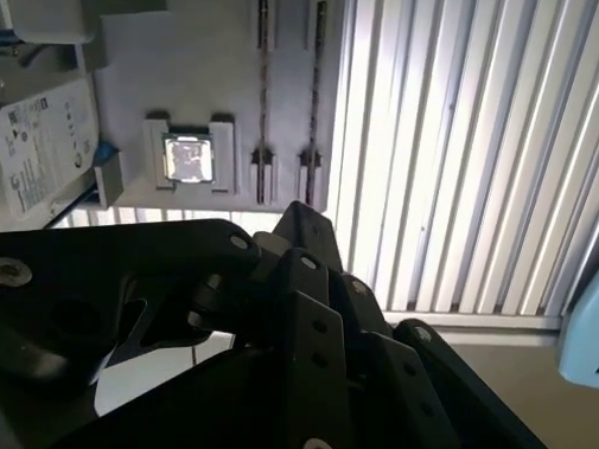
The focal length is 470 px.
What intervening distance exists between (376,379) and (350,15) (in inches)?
11.30

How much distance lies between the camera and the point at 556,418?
0.492 m

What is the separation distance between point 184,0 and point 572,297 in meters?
0.398

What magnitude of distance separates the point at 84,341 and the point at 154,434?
18 mm

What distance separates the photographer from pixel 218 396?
0.239 ft

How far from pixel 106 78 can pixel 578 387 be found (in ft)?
1.697

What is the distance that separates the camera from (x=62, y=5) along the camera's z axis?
0.185 metres

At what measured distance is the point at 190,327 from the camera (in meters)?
0.106

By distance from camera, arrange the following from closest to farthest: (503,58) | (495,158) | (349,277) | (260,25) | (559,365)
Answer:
(349,277), (260,25), (503,58), (495,158), (559,365)

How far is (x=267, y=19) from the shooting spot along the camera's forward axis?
302mm

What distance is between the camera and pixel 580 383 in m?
0.424

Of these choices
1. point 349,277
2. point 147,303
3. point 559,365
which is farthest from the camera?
point 559,365

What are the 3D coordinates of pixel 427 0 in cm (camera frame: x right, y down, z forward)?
(8.4, -14.8, 31.6)

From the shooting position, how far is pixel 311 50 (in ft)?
1.020

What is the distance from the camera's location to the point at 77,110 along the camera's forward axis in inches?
12.00

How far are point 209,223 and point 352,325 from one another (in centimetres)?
4.2

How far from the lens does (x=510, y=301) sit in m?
0.421

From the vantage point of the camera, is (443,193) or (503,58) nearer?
(503,58)

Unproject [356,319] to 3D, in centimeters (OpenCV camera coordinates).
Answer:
(1.3, 2.2, 10.9)

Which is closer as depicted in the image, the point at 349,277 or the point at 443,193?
the point at 349,277

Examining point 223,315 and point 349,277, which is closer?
point 223,315

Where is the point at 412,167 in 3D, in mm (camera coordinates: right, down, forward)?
(87, -44, 367)

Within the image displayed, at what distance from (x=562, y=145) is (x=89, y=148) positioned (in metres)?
0.346
